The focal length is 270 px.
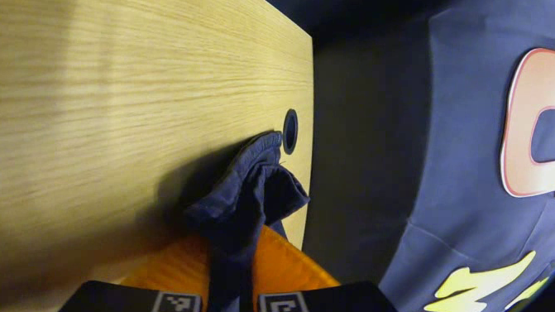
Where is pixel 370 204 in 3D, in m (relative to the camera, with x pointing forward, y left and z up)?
(0.427, -0.158, -0.097)

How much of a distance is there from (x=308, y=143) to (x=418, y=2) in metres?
0.32

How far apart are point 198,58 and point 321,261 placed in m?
0.50

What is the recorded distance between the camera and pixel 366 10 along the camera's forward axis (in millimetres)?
344

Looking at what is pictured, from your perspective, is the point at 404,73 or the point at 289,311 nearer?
the point at 289,311

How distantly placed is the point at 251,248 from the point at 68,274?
8.2cm

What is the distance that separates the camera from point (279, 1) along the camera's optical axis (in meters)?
0.40

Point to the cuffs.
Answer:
(248,194)

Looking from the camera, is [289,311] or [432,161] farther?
[432,161]

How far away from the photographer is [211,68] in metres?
0.15

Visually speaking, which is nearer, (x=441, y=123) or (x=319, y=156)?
(x=441, y=123)

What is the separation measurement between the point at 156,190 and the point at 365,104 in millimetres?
353

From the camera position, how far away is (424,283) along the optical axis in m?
0.42

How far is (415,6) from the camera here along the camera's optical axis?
30.5 centimetres

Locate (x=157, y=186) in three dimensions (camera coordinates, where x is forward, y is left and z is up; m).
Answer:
(0.120, 0.058, -0.019)

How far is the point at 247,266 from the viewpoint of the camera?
0.10 metres

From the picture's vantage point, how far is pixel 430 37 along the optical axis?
30.9 centimetres

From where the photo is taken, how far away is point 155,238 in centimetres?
12.1
